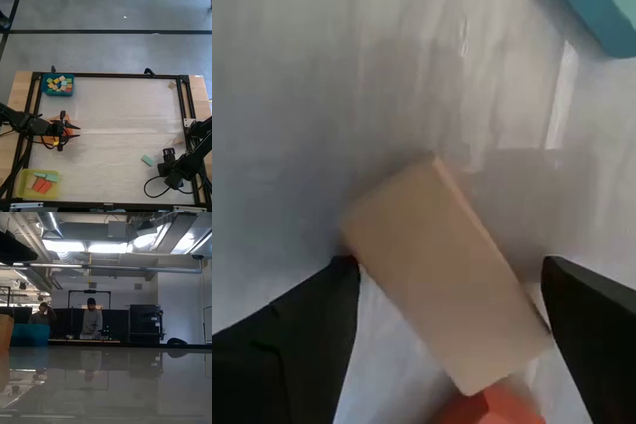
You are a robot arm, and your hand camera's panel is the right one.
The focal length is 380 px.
tool tip to the pale tan block near column 442, row 283, distance please
Use cm. Digits only.
Answer: 0.9
